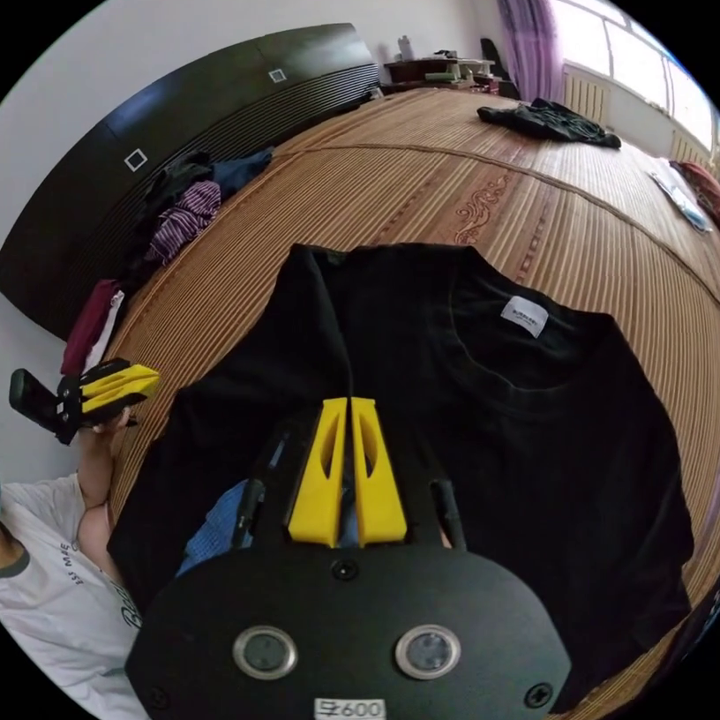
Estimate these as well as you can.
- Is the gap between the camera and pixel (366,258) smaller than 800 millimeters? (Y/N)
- Y.
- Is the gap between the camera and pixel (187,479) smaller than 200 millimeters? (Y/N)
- N.
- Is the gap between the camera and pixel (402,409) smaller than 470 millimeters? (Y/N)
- Y.
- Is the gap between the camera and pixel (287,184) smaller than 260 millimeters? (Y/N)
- N.
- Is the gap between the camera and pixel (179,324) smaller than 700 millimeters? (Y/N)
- Y.
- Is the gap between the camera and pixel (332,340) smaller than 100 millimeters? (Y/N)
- N.
